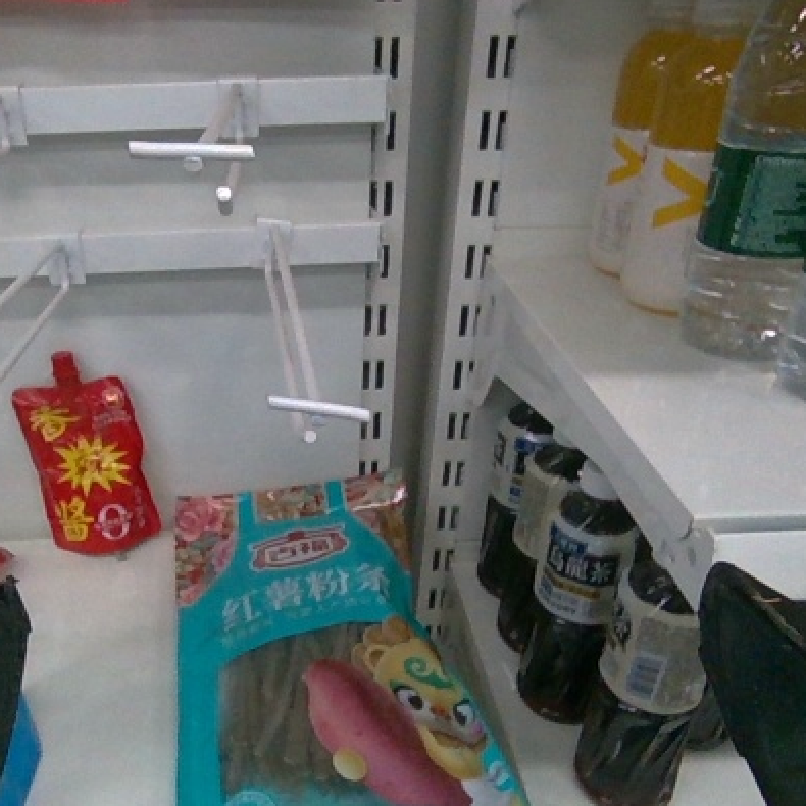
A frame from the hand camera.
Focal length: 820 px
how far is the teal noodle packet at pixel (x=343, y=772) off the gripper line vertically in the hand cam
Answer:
In the tool frame, the up-or-down offset from the tool line to the teal noodle packet at pixel (x=343, y=772) is 329 mm down.
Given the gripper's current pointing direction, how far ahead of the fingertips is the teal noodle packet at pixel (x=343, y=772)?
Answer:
Depth-wise, along the approach, the teal noodle packet at pixel (x=343, y=772) lies in front of the fingers by 226 mm.
